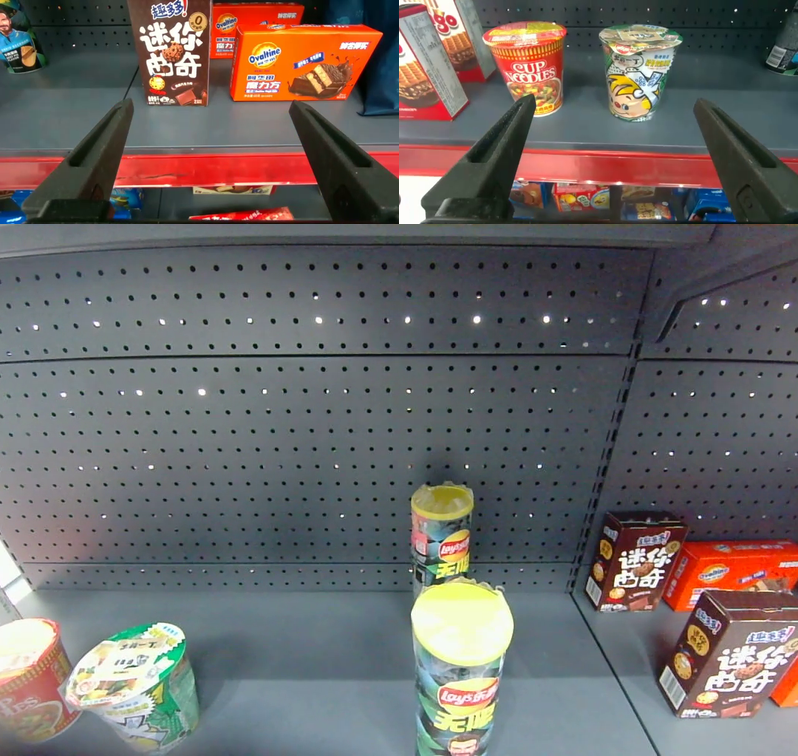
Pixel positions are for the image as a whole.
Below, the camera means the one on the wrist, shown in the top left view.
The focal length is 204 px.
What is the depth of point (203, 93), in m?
0.276
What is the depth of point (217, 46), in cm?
40.4
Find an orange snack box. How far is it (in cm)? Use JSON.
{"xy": [299, 62], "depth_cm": 26.1}
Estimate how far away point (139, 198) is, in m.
0.566
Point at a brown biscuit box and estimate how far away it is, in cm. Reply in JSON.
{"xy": [170, 53], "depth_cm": 24.3}
